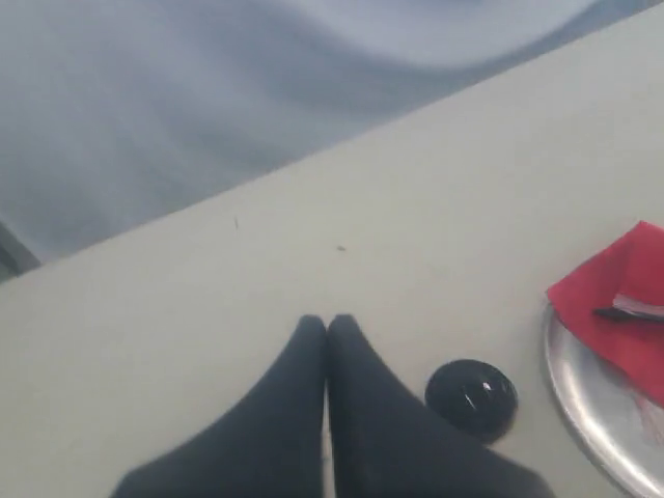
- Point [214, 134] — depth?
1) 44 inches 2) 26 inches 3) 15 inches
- 1
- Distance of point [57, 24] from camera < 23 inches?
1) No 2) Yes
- 1
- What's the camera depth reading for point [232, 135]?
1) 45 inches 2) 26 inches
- 1
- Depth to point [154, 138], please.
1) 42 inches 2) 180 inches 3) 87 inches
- 1
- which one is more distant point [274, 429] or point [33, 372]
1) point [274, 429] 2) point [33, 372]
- 2
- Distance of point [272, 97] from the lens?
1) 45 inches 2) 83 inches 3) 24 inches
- 1
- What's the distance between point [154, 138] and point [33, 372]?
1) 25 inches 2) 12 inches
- 1
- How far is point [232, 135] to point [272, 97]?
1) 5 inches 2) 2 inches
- 1
